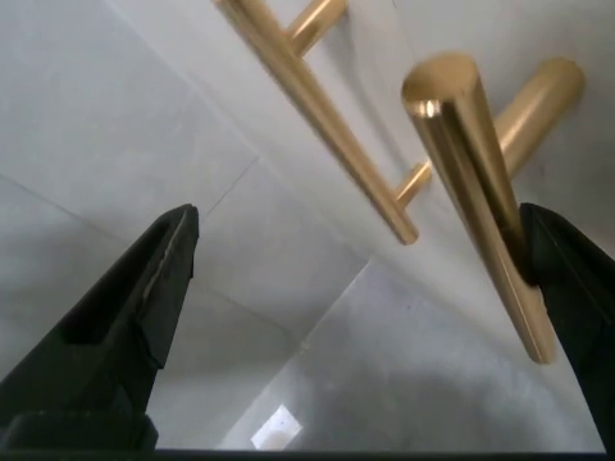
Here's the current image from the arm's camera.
the spot at (395, 355) distance from viewpoint: 0.727 m
the spot at (365, 372) camera depth: 0.746 m
the spot at (385, 414) or the spot at (100, 176) nearer camera: the spot at (100, 176)
distant one of the spot at (452, 343), the spot at (26, 144): the spot at (452, 343)
the spot at (300, 220) observed depth: 0.680 m
estimated 3D distance, the spot at (100, 176) to the spot at (300, 220): 0.303 m
direct distance the spot at (452, 343)–the spot at (26, 144): 0.644 m
